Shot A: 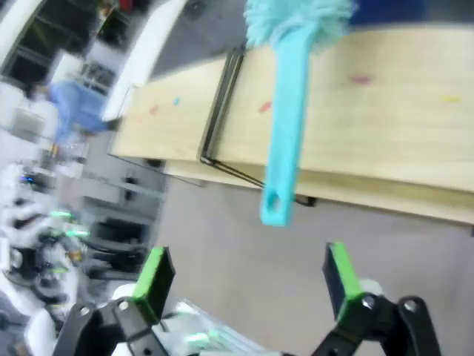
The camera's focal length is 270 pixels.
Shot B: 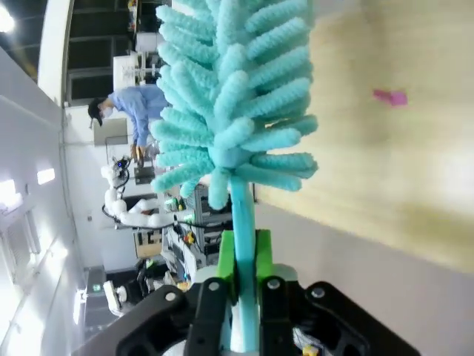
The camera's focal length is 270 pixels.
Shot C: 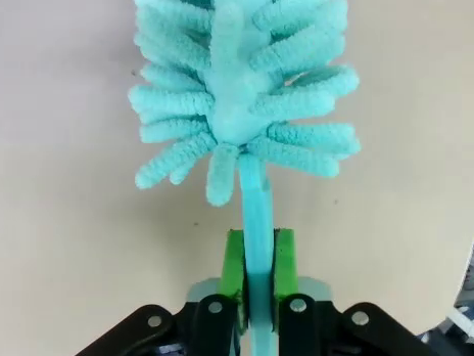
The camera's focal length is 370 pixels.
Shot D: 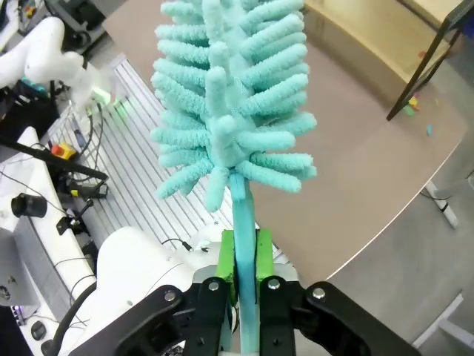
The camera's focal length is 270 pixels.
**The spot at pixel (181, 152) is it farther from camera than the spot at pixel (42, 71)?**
no

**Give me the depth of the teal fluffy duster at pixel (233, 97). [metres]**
Its depth is about 0.10 metres.

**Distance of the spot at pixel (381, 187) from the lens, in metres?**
It's roughly 0.54 metres from the lens.

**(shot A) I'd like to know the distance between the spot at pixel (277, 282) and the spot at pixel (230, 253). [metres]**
Close to 0.18 metres.

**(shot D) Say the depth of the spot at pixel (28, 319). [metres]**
Roughly 0.74 metres from the viewpoint.

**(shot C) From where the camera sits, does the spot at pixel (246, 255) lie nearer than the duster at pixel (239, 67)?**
no

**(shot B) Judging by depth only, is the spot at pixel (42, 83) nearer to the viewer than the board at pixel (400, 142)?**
no

